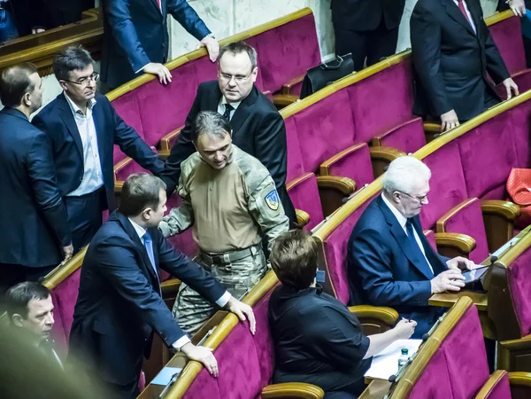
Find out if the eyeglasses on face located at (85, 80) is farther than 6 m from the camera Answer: no
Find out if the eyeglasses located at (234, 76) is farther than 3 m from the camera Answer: yes
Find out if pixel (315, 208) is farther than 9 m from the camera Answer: no
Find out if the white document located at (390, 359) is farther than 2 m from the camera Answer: yes
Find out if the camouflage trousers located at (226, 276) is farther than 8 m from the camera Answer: no
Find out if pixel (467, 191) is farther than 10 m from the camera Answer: no
